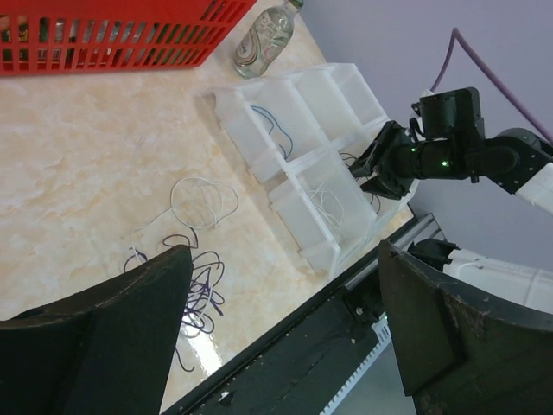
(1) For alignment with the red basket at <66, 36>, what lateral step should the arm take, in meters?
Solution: I'd say 0.242 meters to the left.
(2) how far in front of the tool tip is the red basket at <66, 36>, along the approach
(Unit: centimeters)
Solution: About 30.0 centimeters along the axis.
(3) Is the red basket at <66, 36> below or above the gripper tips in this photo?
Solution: In the photo, the red basket at <66, 36> is above the gripper tips.
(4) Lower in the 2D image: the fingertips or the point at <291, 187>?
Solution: The fingertips are lower in the 2D image.
